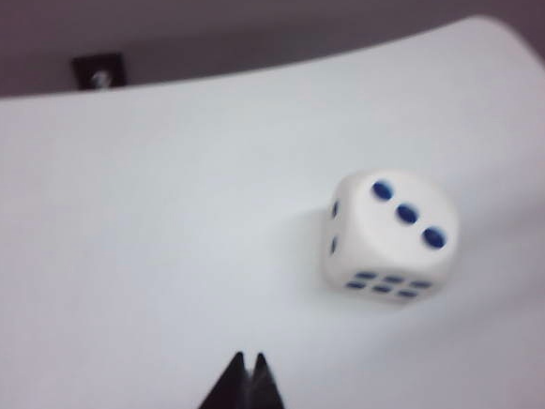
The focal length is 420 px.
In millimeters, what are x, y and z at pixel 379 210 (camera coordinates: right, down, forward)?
(74, 4, 292)

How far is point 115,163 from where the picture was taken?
14.56 inches

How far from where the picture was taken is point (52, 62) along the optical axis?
0.729 metres

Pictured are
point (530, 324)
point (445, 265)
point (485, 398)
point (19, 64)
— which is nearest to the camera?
point (445, 265)

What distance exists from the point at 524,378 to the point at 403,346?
0.101m

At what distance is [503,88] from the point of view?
505 millimetres

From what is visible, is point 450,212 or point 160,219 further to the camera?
point 160,219

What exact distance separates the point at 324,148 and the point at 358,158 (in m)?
0.036

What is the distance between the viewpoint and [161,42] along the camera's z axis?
771mm

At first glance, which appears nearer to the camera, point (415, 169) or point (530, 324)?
point (530, 324)

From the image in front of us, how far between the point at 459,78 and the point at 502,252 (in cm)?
22.6

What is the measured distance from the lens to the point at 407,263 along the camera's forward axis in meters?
0.277

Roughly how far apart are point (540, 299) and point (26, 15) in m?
0.751

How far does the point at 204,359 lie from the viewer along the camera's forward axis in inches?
11.95

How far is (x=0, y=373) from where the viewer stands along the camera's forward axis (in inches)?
11.04

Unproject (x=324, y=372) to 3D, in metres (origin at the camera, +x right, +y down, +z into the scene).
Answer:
(0.038, 0.123, 0.311)

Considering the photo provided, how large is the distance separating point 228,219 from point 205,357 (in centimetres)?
11.1

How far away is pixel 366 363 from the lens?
1.048 feet

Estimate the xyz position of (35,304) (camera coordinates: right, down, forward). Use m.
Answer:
(-0.164, 0.069, 0.304)

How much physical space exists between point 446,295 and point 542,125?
0.269 m

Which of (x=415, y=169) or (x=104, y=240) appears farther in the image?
(x=415, y=169)

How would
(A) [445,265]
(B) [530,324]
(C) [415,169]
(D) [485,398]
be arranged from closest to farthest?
1. (A) [445,265]
2. (D) [485,398]
3. (B) [530,324]
4. (C) [415,169]

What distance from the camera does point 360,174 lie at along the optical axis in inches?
12.40
